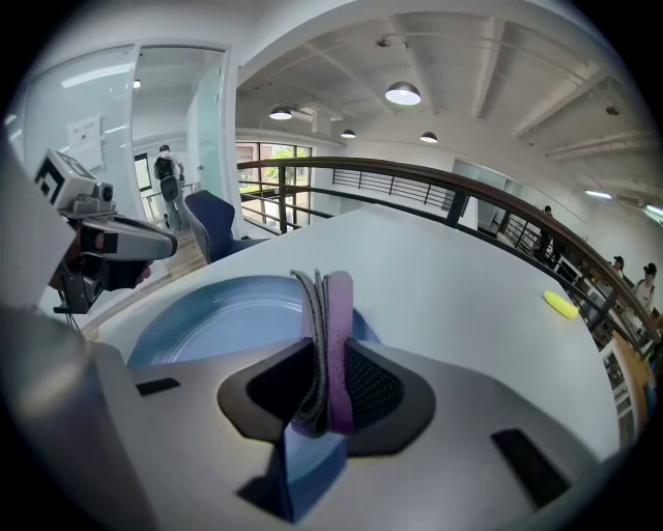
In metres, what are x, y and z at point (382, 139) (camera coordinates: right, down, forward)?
(2.015, -4.789, 5.052)

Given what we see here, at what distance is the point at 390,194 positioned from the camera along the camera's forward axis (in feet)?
19.950

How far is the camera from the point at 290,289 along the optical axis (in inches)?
7.53

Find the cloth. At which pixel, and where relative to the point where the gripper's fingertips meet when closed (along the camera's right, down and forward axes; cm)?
(326,311), offset (0.4, -1.6, 0.7)

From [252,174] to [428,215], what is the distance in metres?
6.154

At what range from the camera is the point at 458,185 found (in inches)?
22.11

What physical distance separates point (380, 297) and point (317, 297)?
5.29 inches

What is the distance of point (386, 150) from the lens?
17.096 ft

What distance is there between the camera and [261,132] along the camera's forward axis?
3619 mm

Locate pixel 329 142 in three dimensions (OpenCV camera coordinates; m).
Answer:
(-0.053, -4.806, 5.425)

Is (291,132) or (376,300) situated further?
(291,132)

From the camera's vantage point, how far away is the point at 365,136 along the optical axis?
5309mm

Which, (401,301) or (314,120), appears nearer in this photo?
(401,301)

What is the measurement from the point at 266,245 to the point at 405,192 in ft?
22.484

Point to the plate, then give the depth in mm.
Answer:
(219, 315), 156 mm

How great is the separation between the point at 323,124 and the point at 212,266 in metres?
5.192

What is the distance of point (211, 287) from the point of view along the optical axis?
0.531ft

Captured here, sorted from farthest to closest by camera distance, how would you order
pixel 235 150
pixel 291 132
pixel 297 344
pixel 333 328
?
1. pixel 291 132
2. pixel 235 150
3. pixel 333 328
4. pixel 297 344

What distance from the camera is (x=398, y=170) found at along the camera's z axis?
0.707 m
